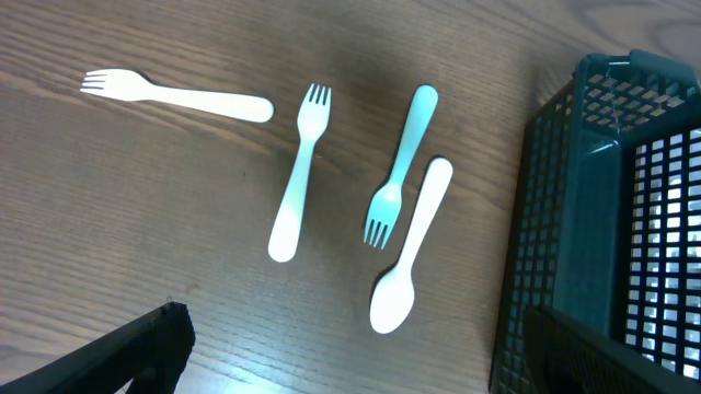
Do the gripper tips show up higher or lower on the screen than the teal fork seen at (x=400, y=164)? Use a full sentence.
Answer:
The gripper tips are lower in the camera image.
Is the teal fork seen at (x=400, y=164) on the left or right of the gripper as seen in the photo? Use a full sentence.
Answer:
To bring the tool in line with the teal fork seen at (x=400, y=164), nudge it right.
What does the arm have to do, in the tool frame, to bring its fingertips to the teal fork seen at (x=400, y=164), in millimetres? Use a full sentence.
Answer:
The hand-frame displacement from the fingertips to the teal fork seen at (x=400, y=164) is 42 millimetres right, 41 millimetres down and 227 millimetres forward.
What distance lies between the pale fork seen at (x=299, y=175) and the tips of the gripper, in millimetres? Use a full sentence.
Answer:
Measured from the fingertips, the pale fork seen at (x=299, y=175) is 222 millimetres away.
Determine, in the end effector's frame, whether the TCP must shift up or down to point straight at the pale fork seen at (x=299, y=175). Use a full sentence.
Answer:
To aim directly at the pale fork seen at (x=299, y=175), the end effector must shift, in its own frame, down.
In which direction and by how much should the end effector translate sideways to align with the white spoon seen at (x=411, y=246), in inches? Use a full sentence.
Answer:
Compared with the fingertips, the white spoon seen at (x=411, y=246) sits off to the side by 2.0 inches right.
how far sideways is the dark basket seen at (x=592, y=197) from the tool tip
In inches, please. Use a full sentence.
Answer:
To line the gripper up with the dark basket seen at (x=592, y=197), it needs to move 9.0 inches right.
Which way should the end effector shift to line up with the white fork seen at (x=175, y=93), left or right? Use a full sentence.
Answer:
Relative to the end effector, the white fork seen at (x=175, y=93) falls on the left.
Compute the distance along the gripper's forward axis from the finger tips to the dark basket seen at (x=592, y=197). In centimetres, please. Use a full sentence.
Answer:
The approach-axis offset between the TCP and the dark basket seen at (x=592, y=197) is 23.2 centimetres.
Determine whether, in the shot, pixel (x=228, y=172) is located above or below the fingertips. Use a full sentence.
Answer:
Pixel (x=228, y=172) appears above the fingertips in the shot.
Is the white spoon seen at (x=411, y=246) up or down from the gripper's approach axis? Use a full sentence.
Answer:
In the gripper frame, pointing straight at the white spoon seen at (x=411, y=246) requires the gripper to move down.
